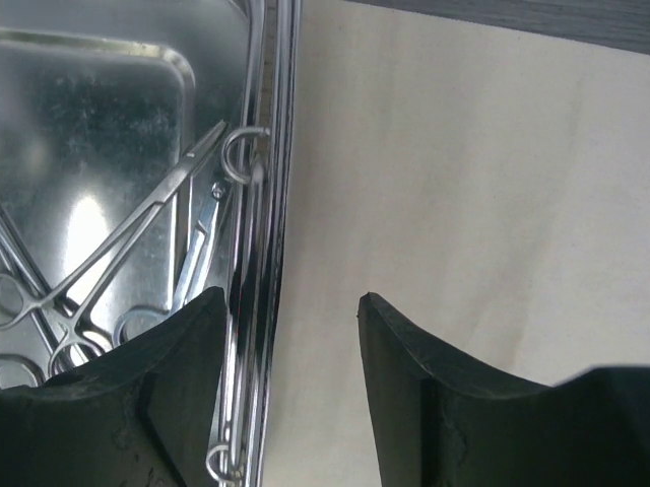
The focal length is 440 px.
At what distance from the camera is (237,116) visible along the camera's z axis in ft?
0.60

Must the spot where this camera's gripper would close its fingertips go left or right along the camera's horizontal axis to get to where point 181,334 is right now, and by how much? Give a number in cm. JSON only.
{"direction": "left", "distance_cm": 2.1}

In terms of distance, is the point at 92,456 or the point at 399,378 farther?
the point at 399,378

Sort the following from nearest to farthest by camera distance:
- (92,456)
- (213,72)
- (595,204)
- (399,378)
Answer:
1. (92,456)
2. (399,378)
3. (213,72)
4. (595,204)

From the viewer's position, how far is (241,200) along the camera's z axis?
0.18 metres

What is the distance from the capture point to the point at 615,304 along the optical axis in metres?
0.21

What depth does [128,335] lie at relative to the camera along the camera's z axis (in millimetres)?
199

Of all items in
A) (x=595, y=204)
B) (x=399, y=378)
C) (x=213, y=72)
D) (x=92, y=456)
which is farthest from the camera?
(x=595, y=204)

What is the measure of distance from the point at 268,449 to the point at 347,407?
0.152 ft

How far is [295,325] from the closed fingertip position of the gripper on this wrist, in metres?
0.06

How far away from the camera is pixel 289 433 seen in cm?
21.8

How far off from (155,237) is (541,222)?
0.17 m

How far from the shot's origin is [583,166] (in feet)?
0.65

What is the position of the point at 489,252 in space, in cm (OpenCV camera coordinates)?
(7.4, 0.4, 20.3)

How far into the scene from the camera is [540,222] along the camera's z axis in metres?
0.20

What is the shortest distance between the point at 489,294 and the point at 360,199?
0.07 meters

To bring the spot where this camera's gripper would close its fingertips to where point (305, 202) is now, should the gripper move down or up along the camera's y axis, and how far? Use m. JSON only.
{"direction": "up", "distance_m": 0.038}

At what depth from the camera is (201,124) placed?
183mm

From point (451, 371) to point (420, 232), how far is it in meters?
0.12

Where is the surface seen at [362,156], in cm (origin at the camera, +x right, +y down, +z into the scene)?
(1.6, -3.7, 19.1)

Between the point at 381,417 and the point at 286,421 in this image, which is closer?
the point at 381,417

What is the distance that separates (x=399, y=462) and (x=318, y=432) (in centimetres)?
14.2

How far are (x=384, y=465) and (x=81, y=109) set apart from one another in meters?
0.18

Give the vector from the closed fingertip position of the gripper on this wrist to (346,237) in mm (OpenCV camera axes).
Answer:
(21, -22, 50)

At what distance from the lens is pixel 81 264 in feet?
0.63

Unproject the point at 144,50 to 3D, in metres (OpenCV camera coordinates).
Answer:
(-0.074, -0.080, 0.176)

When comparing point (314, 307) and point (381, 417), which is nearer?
point (381, 417)
